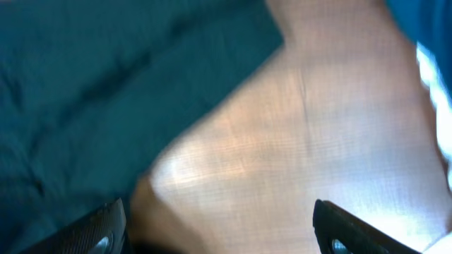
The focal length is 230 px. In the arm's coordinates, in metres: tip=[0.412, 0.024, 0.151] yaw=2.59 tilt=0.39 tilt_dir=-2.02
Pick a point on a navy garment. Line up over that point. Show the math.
Navy garment: at (422, 16)
Spot straight below the gripper: (230, 152)
Offset right in the image ≈ 0.178 m
Offset up in the image ≈ 0.135 m
Image right, in the arm's axes = (cos(yaw), sin(yaw)) = (cos(2.59), sin(2.59)) = (-0.852, 0.524)
Image up, in the arm's axes = (-sin(yaw), cos(yaw)) = (-0.524, -0.852)
Move = offset right × image right + offset up × image up = 0.178 × (-0.852, 0.524) + 0.135 × (-0.524, -0.852) = (-0.222, -0.022) m
New position = tip + move = (0.412, 0.024) + (-0.222, -0.022) = (0.190, 0.002) m
Length of the move = √((-0.222)² + (-0.022)²) = 0.223 m
Lined up already (within 0.02 m)? 0.223 ≥ 0.02, so no
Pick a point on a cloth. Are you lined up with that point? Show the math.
Cloth: at (120, 67)
Spot straight below the gripper: (230, 152)
Offset right in the image ≈ -0.123 m
Offset up in the image ≈ 0.093 m
Image right, in the arm's axes = (cos(yaw), sin(yaw)) = (cos(2.59), sin(2.59)) = (-0.852, 0.524)
Image up, in the arm's axes = (-sin(yaw), cos(yaw)) = (-0.524, -0.852)
Move = offset right × image right + offset up × image up = -0.123 × (-0.852, 0.524) + 0.093 × (-0.524, -0.852) = (0.056, -0.144) m
New position = tip + move = (0.412, 0.024) + (0.056, -0.144) = (0.468, -0.120) m
Length of the move = √(0.056² + (-0.144)²) = 0.155 m
Lined up (within 0.02 m)? 0.155 ≥ 0.02, so no
